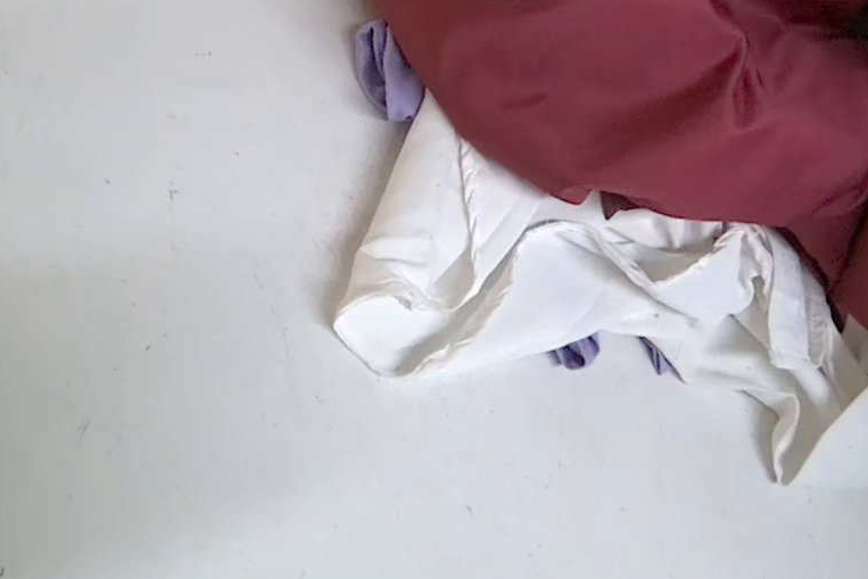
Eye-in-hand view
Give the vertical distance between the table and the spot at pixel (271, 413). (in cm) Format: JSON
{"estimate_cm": 0.0}
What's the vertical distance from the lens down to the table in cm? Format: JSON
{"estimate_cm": 29.6}
